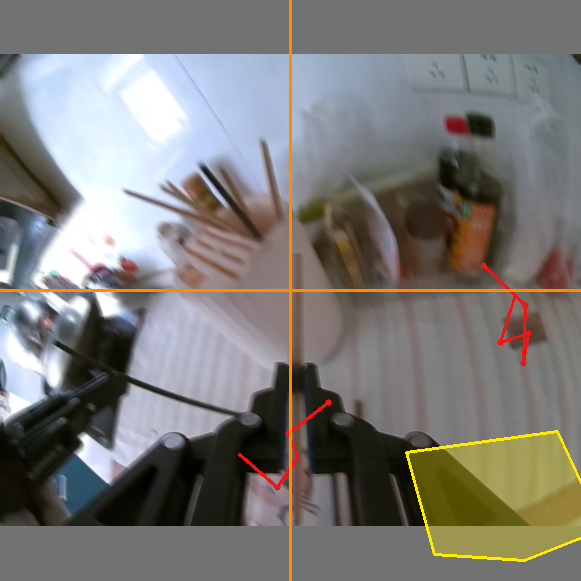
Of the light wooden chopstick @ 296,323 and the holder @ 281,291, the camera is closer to the light wooden chopstick.
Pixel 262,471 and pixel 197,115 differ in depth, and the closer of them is pixel 262,471.
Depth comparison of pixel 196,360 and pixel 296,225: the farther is pixel 196,360.
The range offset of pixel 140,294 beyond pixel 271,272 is 40.2 cm.
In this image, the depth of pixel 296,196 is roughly 35.8 cm.
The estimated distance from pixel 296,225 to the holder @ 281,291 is 6.7 cm.
